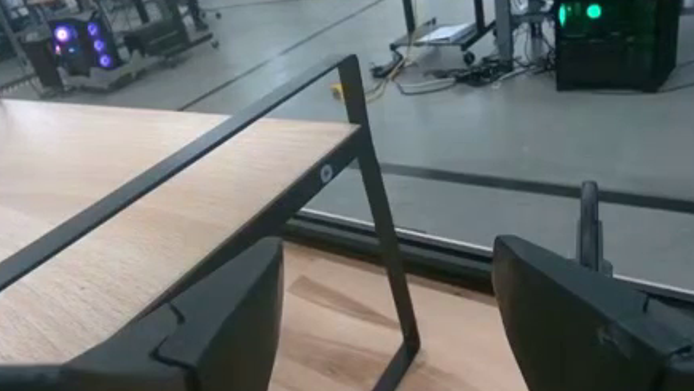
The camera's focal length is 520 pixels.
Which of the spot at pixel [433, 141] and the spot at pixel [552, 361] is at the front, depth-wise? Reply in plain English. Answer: In the comparison between the spot at pixel [433, 141] and the spot at pixel [552, 361], the closer to the camera is the spot at pixel [552, 361].
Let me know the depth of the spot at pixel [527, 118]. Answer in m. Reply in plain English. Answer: In camera coordinates, the spot at pixel [527, 118] has a depth of 2.21 m.
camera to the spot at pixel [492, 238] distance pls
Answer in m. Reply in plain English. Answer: The spot at pixel [492, 238] sits 1.60 m from the camera.
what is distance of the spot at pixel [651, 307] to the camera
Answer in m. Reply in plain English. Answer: The distance from the camera to the spot at pixel [651, 307] is 0.07 m.
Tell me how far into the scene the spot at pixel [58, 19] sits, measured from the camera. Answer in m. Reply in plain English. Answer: Measured from the camera, the spot at pixel [58, 19] is 3.83 m away.
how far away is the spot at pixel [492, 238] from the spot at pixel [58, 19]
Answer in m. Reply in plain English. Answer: The straight-line distance between the spot at pixel [58, 19] and the spot at pixel [492, 238] is 3.77 m.
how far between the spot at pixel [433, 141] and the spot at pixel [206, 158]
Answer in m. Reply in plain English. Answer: The segment joining the spot at pixel [433, 141] and the spot at pixel [206, 158] has a length of 2.04 m.
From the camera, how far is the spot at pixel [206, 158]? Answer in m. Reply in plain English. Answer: From the viewpoint of this photo, the spot at pixel [206, 158] is 0.25 m away.
